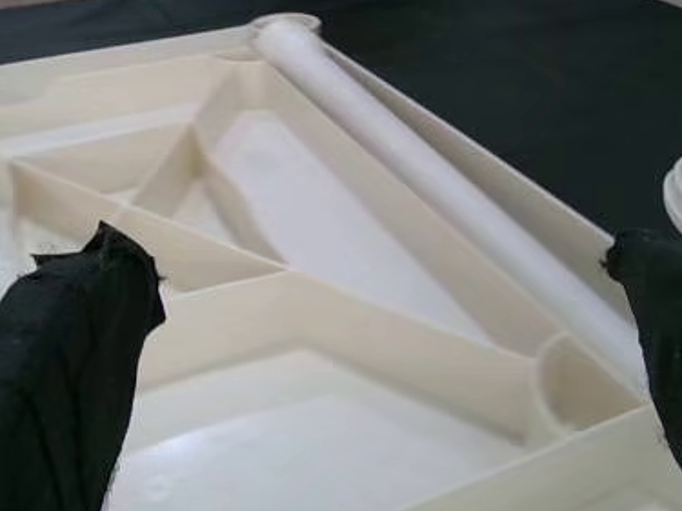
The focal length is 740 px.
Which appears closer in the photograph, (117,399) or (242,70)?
(117,399)

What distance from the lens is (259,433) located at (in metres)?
0.267

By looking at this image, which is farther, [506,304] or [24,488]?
[506,304]

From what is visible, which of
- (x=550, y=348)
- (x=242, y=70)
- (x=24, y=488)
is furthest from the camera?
(x=242, y=70)

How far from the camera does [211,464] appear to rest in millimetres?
255

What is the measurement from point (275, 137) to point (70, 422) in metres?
0.383

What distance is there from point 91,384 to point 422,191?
0.284m

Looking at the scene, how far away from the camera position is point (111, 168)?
411 millimetres

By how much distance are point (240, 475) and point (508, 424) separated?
0.089m

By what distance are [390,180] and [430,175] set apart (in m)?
0.026

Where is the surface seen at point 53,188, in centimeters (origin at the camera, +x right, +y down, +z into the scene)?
(-14.6, -3.4, 37.9)

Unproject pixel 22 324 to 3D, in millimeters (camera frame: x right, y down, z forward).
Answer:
(-31, 7, 75)

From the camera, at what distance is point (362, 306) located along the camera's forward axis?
27.9cm

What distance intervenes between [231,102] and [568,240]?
0.257 m

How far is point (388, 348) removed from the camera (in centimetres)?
27.8

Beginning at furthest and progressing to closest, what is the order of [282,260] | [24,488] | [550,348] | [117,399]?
[282,260] → [550,348] → [117,399] → [24,488]

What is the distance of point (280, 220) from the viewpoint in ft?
1.203

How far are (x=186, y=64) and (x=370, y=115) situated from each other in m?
0.174

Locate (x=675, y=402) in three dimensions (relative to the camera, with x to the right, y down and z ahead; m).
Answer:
(0.040, 0.017, 0.090)

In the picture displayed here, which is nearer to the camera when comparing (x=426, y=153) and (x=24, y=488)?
(x=24, y=488)

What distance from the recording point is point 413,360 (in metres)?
0.272

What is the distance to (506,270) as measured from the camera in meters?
0.301

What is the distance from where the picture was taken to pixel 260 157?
427 millimetres
